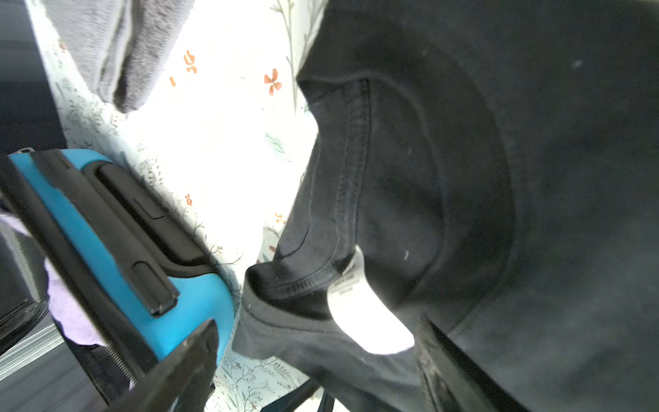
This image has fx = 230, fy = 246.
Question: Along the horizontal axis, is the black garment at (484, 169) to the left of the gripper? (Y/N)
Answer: N

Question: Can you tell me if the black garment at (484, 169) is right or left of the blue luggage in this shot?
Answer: right

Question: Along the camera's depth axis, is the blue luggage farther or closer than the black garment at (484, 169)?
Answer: farther

